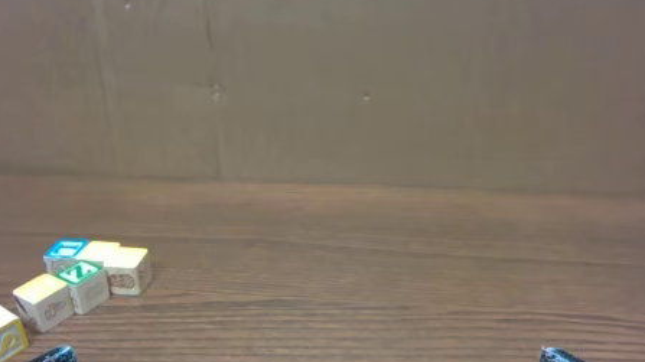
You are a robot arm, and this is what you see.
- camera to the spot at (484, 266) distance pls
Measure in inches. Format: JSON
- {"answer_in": 18.1}
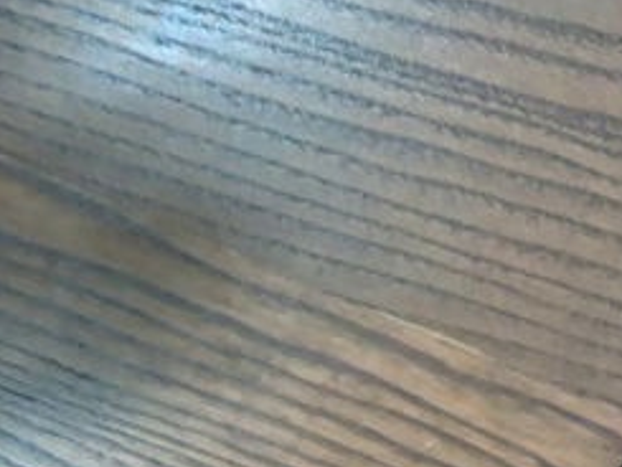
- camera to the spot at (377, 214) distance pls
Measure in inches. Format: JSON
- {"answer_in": 7.3}
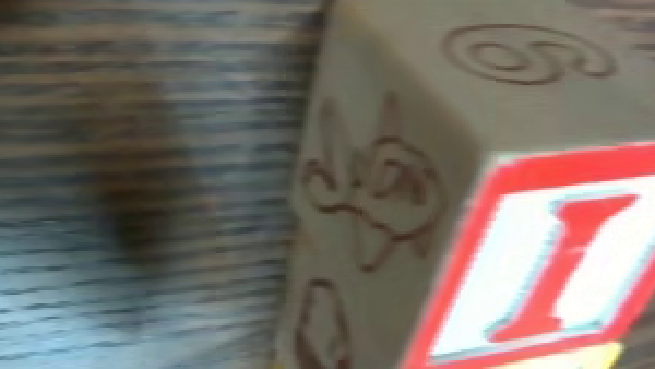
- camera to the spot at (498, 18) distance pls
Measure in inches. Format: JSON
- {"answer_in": 3.1}
